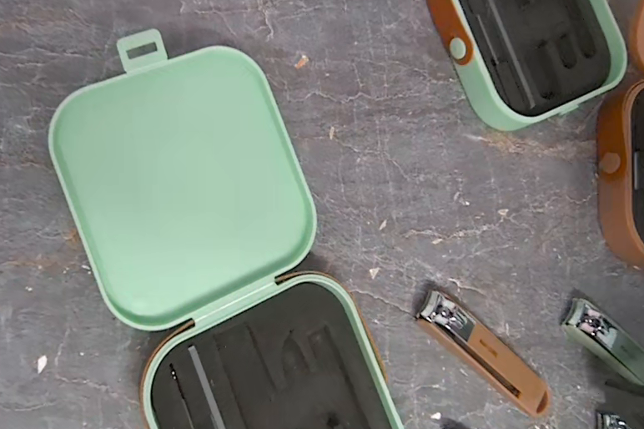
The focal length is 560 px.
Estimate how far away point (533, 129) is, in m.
0.335
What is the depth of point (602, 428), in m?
0.312
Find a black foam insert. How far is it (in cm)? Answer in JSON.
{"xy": [286, 365], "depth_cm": 26.4}
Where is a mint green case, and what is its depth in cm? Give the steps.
Pixel: (175, 160)
Edges: (114, 313), (313, 234)
Size in pixels = sqrt((313 - 114)**2 + (313 - 234)**2) = 214 px
Actual size ~ 10.0 cm
Distance = focal length * actual size / size in pixels = 560 * 10.0 / 214 = 26.2 cm
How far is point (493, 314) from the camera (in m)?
0.308
